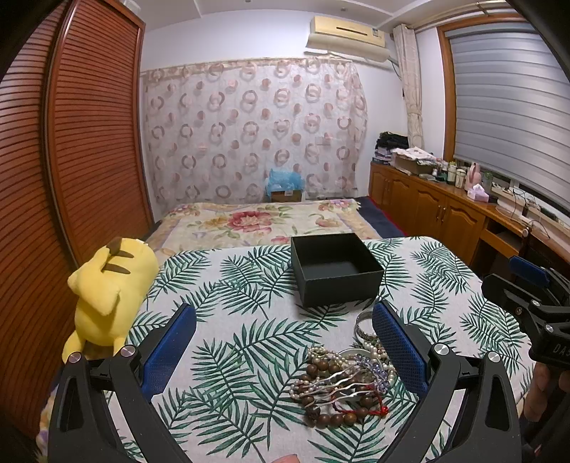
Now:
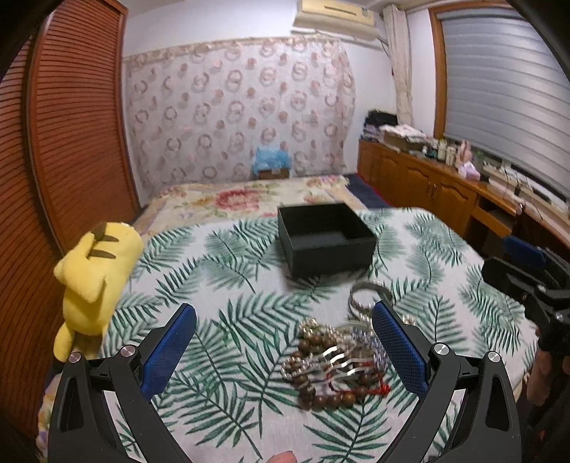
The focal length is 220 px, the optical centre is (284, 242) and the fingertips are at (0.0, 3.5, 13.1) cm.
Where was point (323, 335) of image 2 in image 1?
[329, 360]
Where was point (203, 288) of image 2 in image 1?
[218, 311]
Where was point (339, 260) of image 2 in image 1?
[347, 290]
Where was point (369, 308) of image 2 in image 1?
[374, 336]
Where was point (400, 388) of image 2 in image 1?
[399, 410]
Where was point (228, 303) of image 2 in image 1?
[242, 327]
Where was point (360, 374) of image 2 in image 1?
[362, 396]
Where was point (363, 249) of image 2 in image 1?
[370, 279]
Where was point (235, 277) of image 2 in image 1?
[249, 303]
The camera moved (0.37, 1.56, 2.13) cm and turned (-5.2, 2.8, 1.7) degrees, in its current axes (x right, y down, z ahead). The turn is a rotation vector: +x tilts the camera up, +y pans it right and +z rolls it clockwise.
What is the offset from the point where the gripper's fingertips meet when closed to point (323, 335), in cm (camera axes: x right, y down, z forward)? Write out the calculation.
Same point in image 1: (329, 360)
Lens distortion: too large to triangulate
Depth ≈ 21.8 cm
Right of the camera ≈ 4.1 cm
Down from the camera ≈ 10.0 cm
Offset = (right, down, depth) - fingertips = (4.1, 10.0, 21.8) - (0.0, 3.5, 13.1) = (4.1, 6.5, 8.7) cm
If I closed now, would that point be between the fingertips? no
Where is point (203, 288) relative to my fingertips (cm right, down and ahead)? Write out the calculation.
Same point in image 1: (218, 311)
Lens distortion: small
Corrected for the turn = (218, 311) rotated by (5.2, -2.8, -1.7) degrees = (210, 293)
Parallax in x = 210 - 203 = 7 px, too small to triangulate
Depth ≈ 29.6 cm
Right of the camera ≈ -11.8 cm
Down from the camera ≈ 6.6 cm
Offset = (right, down, depth) - fingertips = (-11.8, 6.6, 29.6) - (0.0, 3.5, 13.1) = (-11.8, 3.1, 16.5) cm
If I closed now, would that point be between the fingertips? no
